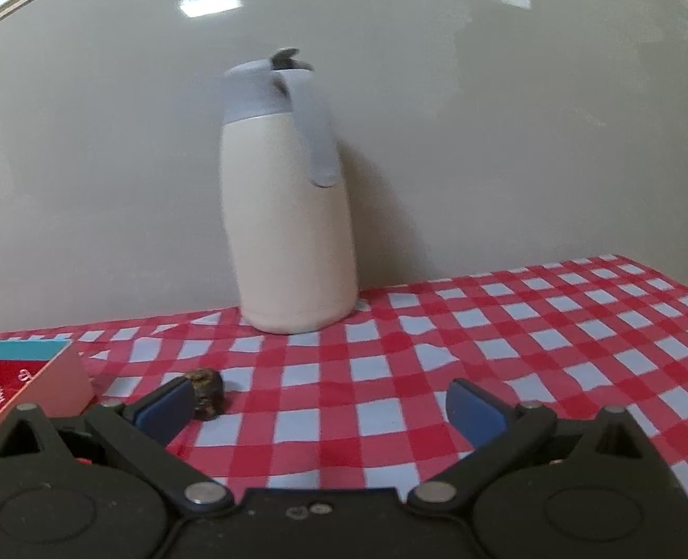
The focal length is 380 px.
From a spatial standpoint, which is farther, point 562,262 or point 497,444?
point 562,262

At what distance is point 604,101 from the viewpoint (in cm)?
46.0

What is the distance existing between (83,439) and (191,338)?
1.077 feet

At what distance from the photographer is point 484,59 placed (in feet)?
1.432

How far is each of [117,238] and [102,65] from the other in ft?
0.814

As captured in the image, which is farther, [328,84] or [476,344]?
[328,84]

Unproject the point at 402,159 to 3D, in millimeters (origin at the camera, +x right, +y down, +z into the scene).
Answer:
(75, -150, 470)

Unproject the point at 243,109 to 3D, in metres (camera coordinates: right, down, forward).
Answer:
(-0.090, -0.156, 0.322)

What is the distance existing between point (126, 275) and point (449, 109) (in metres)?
0.491

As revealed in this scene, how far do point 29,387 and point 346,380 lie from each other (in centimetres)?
24.4

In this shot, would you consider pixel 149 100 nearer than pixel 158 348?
No

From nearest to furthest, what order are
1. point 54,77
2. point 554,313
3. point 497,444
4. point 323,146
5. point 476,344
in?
point 497,444 → point 323,146 → point 476,344 → point 554,313 → point 54,77

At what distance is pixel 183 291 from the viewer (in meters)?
0.500

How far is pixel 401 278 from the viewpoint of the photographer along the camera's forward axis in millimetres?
516

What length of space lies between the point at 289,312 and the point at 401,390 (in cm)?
14.2

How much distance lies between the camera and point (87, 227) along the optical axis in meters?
0.461

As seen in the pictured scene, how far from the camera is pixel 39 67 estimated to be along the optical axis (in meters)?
0.377

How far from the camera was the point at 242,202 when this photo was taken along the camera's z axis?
0.345 m

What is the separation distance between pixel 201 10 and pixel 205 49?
0.060 metres

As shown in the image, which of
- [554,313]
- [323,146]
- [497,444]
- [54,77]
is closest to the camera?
[497,444]

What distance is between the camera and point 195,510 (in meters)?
0.049

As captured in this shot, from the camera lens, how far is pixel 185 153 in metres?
0.446

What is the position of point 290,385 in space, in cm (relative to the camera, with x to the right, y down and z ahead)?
(-4.2, 8.3, 29.6)
